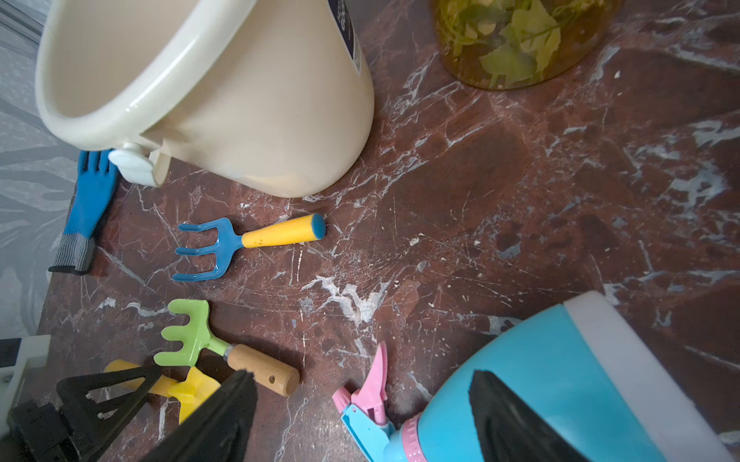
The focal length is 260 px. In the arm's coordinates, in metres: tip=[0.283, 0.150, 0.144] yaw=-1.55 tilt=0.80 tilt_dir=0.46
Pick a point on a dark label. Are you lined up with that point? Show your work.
Dark label: pixel (349, 31)
Going straight down, the gripper lands at: (429, 337)
Gap right in the image ≈ -0.030 m
Gap up in the image ≈ 0.205 m
Image right, in the arm's axes = (cos(yaw), sin(yaw)) = (cos(-1.55), sin(-1.55)) = (0.021, -1.000)
Image up, in the arm's axes = (-sin(yaw), cos(yaw)) = (1.000, 0.021)
Move = gap right × image right + gap up × image up = -0.030 × (0.021, -1.000) + 0.205 × (1.000, 0.021) = (0.204, 0.034) m
New position = tip + move = (0.283, 0.150) + (0.204, 0.034) = (0.487, 0.184) m
Length of the move = √(0.204² + 0.034²) = 0.207 m
Lined up (within 0.02 m)? 0.207 ≥ 0.02, so no
